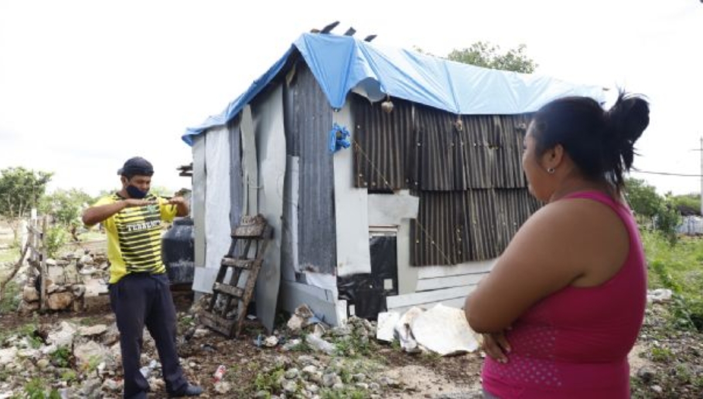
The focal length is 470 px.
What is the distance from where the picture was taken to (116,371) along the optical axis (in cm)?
466

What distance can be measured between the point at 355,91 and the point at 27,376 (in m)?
4.56

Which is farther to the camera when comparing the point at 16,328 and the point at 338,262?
the point at 16,328

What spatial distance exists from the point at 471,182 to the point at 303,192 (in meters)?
2.41

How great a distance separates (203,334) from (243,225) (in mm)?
1656

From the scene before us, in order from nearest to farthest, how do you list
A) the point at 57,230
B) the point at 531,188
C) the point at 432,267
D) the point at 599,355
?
the point at 599,355 → the point at 531,188 → the point at 432,267 → the point at 57,230

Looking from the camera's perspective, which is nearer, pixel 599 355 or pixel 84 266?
pixel 599 355

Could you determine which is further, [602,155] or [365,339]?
[365,339]

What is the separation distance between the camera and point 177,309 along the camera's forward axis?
821 cm

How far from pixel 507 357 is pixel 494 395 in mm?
126

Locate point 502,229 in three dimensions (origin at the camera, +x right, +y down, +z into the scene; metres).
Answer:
(2.29, 0.46, 7.11)

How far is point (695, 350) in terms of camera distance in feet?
16.7

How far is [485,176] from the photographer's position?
6.88 meters

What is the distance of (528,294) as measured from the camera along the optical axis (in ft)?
3.82

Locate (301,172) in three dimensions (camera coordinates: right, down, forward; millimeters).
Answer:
(-676, -372, 6387)

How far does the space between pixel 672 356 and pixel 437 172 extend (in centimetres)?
331

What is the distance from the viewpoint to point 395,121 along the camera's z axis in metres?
6.12

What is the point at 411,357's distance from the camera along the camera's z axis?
513cm

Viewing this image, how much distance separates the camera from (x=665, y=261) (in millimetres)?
9500

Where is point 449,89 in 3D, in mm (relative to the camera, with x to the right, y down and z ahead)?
(1362, -1525, 6496)

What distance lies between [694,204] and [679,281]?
3395 cm

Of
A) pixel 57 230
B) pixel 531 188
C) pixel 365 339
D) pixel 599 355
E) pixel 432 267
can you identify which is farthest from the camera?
pixel 57 230

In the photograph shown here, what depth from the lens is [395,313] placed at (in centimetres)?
583
